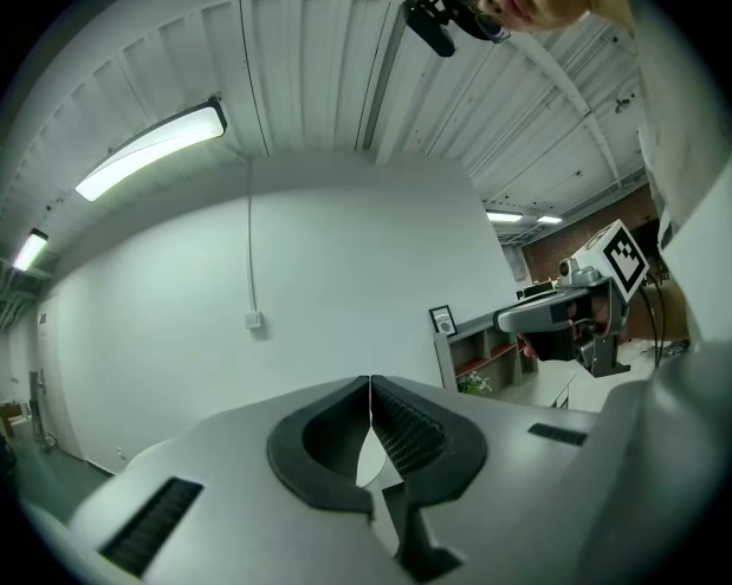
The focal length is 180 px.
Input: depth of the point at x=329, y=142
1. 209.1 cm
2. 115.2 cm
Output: 2
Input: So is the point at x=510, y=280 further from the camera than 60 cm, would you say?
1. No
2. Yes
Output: 2
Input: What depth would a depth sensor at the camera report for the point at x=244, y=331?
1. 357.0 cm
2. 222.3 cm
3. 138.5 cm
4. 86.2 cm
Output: 4
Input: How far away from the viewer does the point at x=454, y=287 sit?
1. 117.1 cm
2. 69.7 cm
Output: 1
